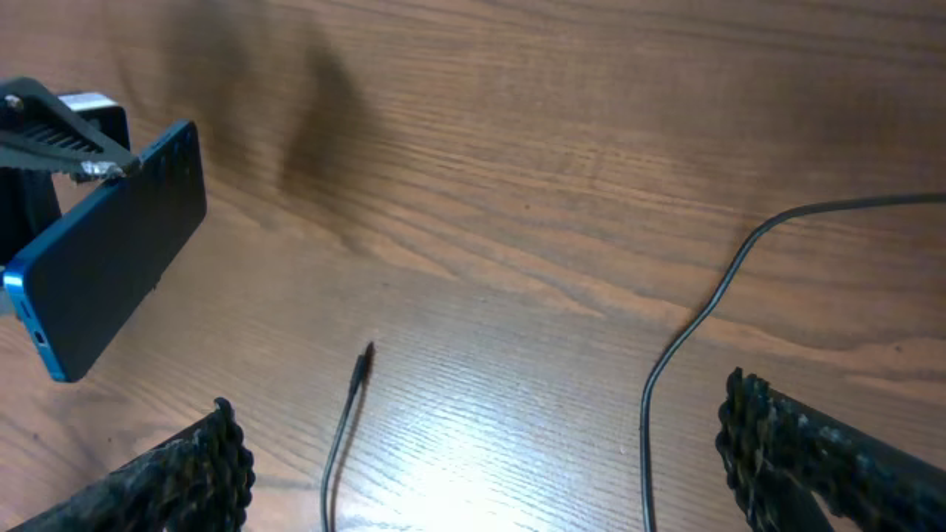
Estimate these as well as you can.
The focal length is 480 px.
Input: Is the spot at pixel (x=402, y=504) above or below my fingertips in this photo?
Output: Below.
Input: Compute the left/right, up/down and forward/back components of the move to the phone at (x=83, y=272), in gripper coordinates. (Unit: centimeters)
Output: 18.0 centimeters to the left, then 2.4 centimeters down, then 12.6 centimeters forward.
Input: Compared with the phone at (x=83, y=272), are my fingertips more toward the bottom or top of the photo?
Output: Bottom.
